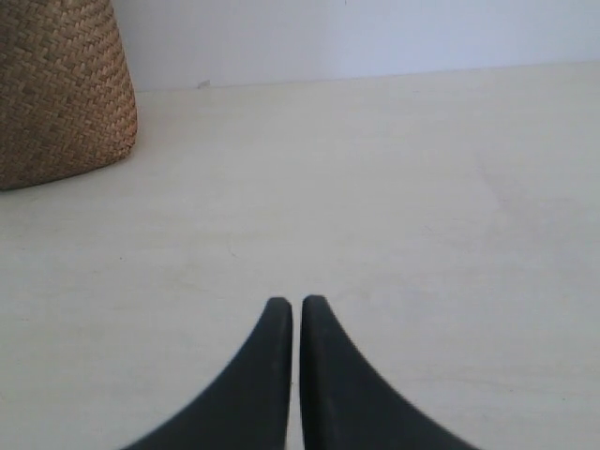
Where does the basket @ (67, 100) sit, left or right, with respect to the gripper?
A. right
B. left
B
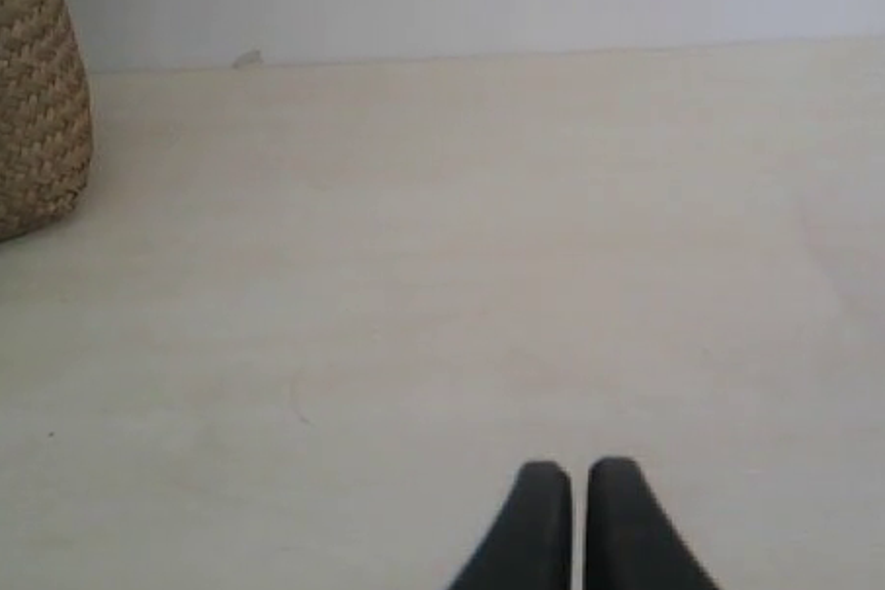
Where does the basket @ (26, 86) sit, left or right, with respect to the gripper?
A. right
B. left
B
